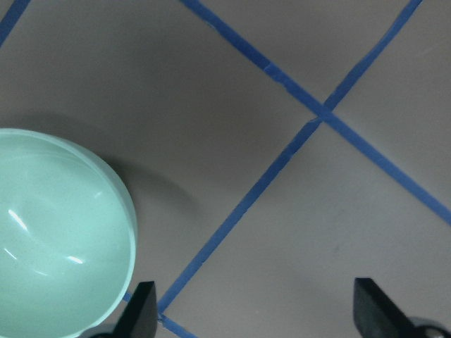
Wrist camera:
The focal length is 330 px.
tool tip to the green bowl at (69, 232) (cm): 17
